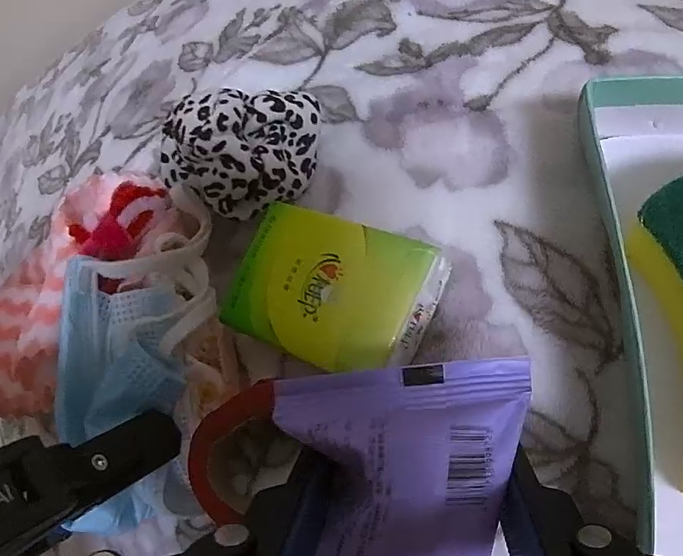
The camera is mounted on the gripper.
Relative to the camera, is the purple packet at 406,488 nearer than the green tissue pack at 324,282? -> yes
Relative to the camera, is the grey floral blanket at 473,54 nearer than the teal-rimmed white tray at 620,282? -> no
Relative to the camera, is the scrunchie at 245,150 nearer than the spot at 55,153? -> yes
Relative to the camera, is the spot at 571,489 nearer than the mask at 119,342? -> yes
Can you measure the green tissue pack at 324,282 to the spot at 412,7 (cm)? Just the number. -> 15.1
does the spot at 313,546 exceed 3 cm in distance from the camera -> yes
